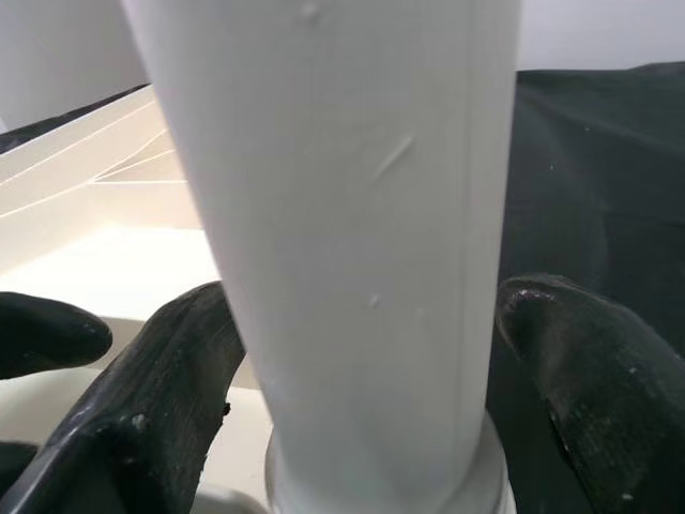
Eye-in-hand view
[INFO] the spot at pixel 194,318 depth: 7.2 cm
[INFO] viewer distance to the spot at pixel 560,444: 7.5 cm
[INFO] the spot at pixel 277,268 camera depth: 5.7 cm
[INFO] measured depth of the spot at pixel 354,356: 6.1 cm
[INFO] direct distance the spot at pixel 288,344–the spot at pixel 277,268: 1.2 cm
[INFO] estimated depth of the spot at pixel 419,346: 6.1 cm
